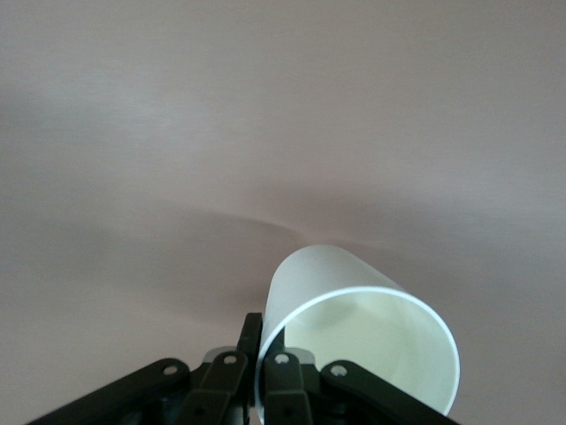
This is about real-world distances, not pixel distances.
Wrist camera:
The direct distance between the spot at pixel (220, 239) and the spot at pixel (54, 235) works out to 11 cm.
The z-distance from the camera to the held cup at (354, 328) is 20 cm.
The distance between the lens and the spot at pixel (54, 235) is 23 cm.
